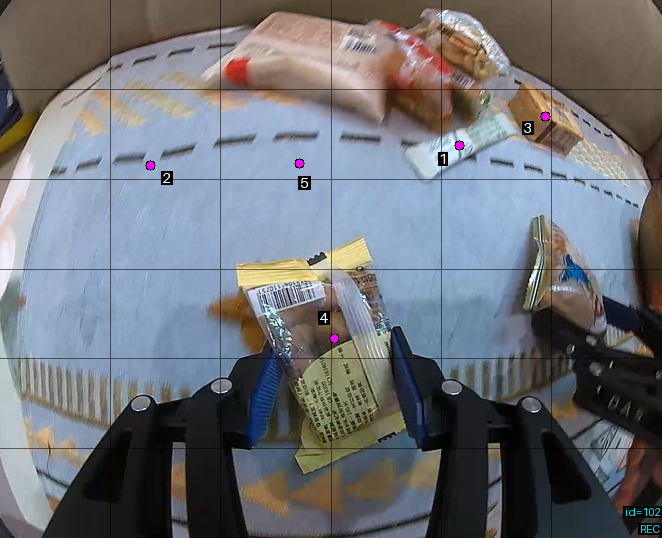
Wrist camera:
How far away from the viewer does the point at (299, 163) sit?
15.2 centimeters

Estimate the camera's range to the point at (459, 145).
17.0 centimeters

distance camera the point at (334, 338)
11.0 centimeters

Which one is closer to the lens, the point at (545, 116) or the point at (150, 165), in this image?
The point at (150, 165)

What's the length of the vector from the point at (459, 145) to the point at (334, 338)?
15.9 centimeters

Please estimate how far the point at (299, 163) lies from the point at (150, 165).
9.9 centimeters

